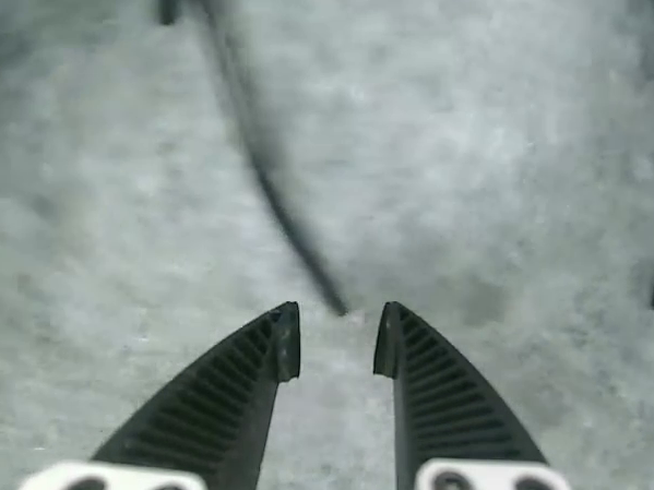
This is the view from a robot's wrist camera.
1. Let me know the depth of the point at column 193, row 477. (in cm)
7.4cm
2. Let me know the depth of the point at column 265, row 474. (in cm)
16.6cm
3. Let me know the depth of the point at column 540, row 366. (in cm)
15.5cm
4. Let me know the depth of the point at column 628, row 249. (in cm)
14.3cm
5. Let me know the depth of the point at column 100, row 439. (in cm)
15.9cm
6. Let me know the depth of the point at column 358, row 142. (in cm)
12.9cm
